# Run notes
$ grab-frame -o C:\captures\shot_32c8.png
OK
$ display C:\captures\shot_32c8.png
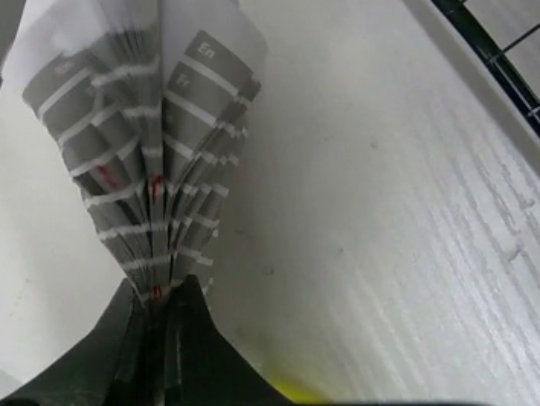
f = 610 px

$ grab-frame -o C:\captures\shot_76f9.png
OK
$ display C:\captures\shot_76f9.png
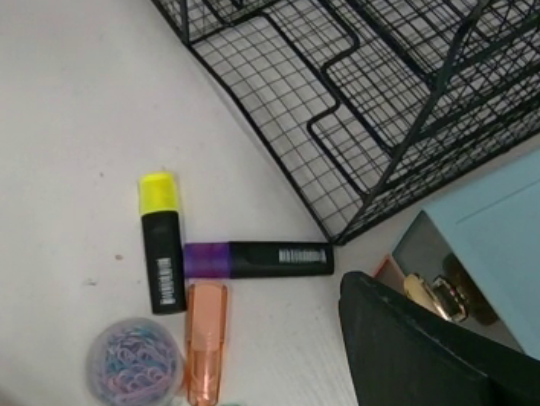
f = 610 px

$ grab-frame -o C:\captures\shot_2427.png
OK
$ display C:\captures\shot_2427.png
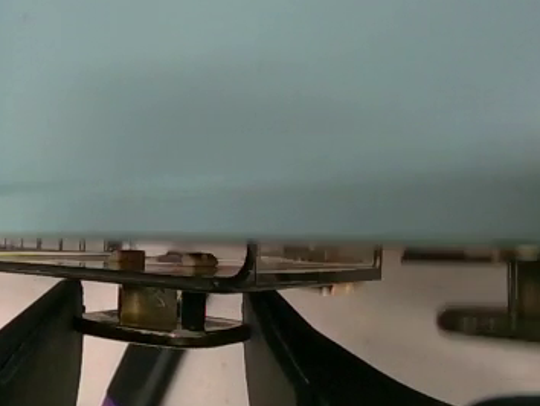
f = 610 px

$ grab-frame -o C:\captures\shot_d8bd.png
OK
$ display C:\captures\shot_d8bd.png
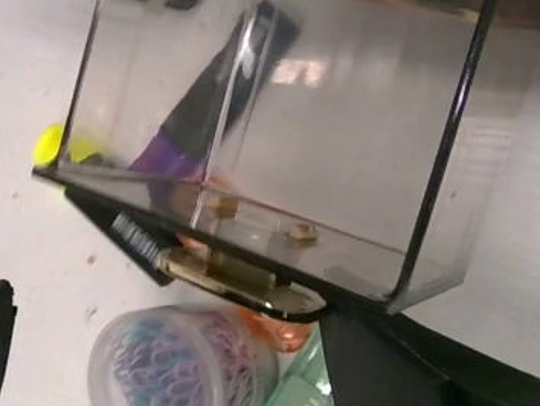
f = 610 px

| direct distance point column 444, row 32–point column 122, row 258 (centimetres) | 17.4 |
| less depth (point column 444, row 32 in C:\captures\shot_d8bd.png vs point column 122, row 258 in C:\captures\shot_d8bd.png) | point column 444, row 32 in C:\captures\shot_d8bd.png |
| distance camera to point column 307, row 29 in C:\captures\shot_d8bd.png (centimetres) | 25.4 |
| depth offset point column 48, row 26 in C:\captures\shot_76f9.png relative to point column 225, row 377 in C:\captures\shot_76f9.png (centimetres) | 11.3 |
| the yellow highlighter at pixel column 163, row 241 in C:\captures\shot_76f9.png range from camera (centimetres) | 42.2 |
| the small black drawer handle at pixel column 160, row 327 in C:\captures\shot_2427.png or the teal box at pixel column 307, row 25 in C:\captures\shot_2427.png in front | teal box |
